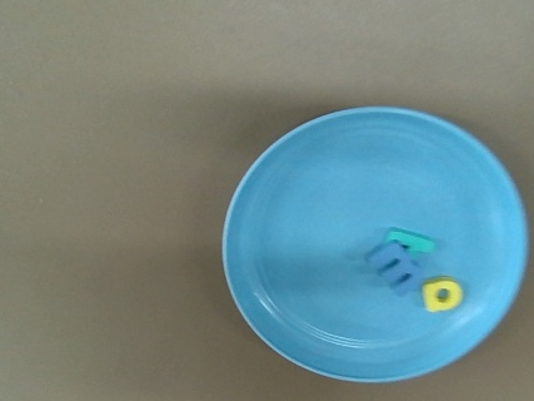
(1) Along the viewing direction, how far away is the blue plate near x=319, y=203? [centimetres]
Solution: The camera is 32.7 cm from the blue plate near x=319, y=203.
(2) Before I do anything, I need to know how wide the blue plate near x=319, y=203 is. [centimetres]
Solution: Approximately 19.6 cm.
